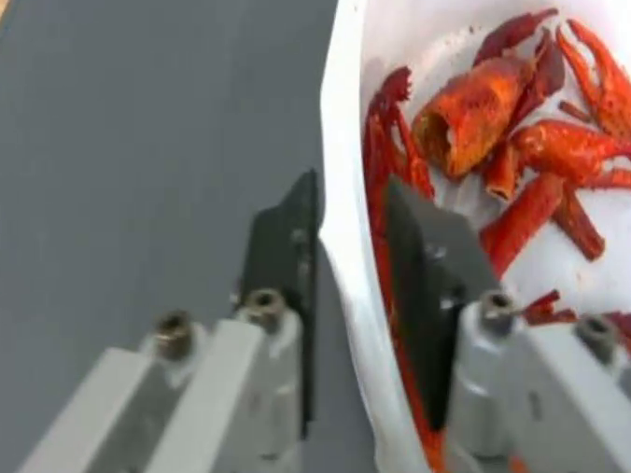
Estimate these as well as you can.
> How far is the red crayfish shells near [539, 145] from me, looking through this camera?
0.191 m
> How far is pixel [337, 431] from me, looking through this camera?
0.178 m
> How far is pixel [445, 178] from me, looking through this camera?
0.194 m
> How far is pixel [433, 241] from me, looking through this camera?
0.100 m
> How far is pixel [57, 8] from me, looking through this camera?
0.197 m
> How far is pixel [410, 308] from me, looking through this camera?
0.108 m
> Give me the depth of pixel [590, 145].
0.193 m
